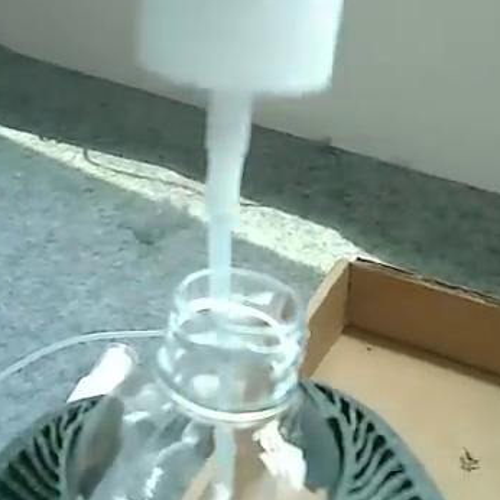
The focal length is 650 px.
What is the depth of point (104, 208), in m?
0.430
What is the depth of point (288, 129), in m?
0.519
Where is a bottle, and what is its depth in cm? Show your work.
Location: (203, 476)
Edge pixels: (77, 444), (334, 444)
Size in pixels = 334 - 77 = 257 px
Real size ≈ 4.0 cm
Depth = focal length · real size / size in pixels = 650 · 4.0 / 257 = 10.1 cm
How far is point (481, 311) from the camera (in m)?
0.300
